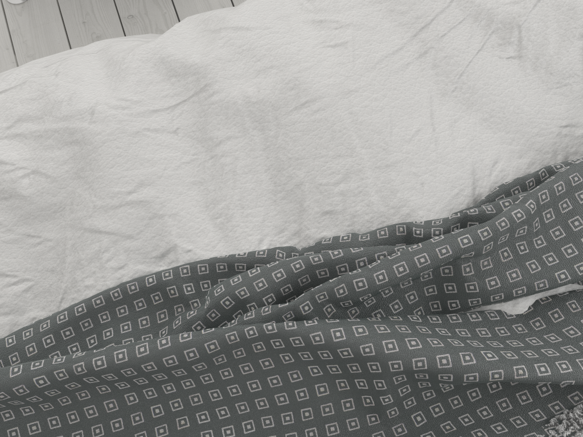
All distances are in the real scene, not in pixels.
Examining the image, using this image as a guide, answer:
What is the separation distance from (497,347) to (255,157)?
356 millimetres

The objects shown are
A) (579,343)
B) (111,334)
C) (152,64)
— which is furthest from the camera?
(152,64)

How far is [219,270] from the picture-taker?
60 cm

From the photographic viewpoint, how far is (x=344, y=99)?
2.08ft

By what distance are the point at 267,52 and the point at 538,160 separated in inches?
14.7

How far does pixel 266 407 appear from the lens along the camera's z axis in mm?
538

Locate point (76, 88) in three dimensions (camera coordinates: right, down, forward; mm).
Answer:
(-298, -181, 701)

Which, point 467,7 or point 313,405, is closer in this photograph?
point 313,405

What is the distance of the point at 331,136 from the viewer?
2.05 ft

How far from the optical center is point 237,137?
0.65 metres

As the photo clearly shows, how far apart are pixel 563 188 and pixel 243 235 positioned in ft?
1.19

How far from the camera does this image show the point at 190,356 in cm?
52

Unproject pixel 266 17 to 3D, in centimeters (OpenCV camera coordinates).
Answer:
(-3, -28, 70)

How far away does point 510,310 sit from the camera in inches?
21.9

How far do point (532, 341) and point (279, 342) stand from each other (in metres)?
0.26

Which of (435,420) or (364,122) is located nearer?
(435,420)

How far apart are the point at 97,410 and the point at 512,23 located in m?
0.69

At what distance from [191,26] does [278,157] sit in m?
0.27

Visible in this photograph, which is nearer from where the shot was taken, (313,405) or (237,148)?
(313,405)

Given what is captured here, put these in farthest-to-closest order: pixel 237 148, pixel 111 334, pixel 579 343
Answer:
pixel 237 148 > pixel 111 334 > pixel 579 343

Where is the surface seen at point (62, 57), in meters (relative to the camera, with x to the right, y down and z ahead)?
(-0.35, -0.24, 0.77)

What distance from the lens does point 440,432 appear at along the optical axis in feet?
1.69

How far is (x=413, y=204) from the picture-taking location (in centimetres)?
59
